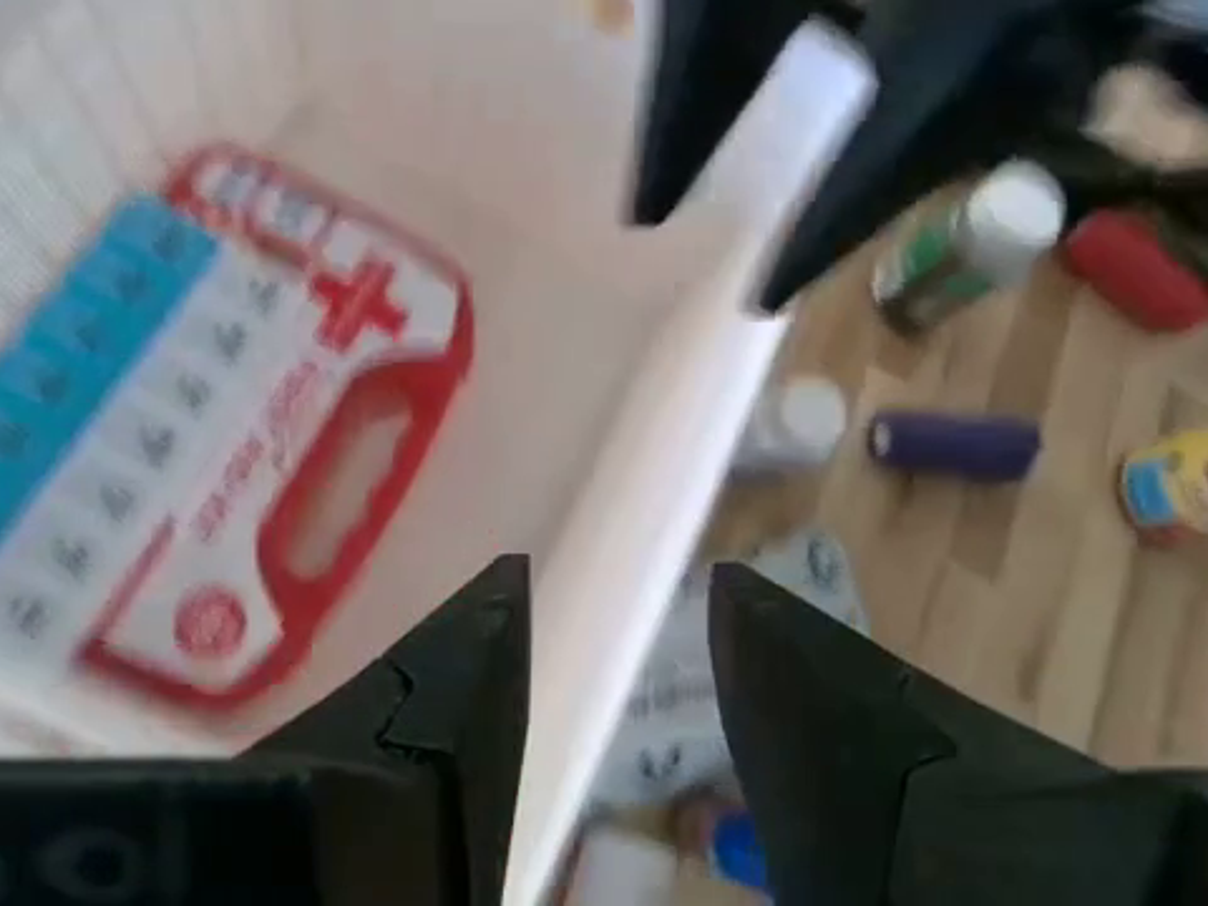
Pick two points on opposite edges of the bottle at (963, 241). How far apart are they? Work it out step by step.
Physical span ≈ 5.9 cm
Endpoints: (942, 209), (995, 288)
Span in the image = √((995 - 942)² + (288 - 209)²) = 95 px
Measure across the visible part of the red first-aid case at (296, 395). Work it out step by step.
Physical span ≈ 25.1 cm
Endpoints: (243, 703), (333, 190)
Span in the image = √((333 - 243)² + (703 - 190)²) = 521 px
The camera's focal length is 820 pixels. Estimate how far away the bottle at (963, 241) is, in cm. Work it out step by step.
Depth = focal length · physical span / span in the image = 820 · 5.9 / 95 = 50.9 cm
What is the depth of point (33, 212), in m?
0.329
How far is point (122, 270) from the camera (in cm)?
35.6
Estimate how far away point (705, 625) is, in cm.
43.4
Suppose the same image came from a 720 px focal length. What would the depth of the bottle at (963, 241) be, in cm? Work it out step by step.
Depth = focal length · physical span / span in the image = 720 · 5.9 / 95 = 44.7 cm
